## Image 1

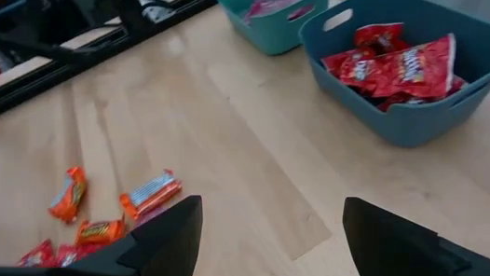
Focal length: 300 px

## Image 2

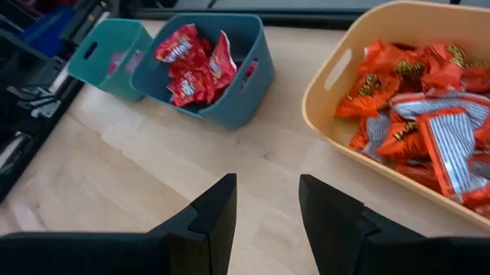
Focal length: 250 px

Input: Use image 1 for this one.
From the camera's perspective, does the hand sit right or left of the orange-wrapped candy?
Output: Right
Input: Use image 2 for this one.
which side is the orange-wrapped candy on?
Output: Right
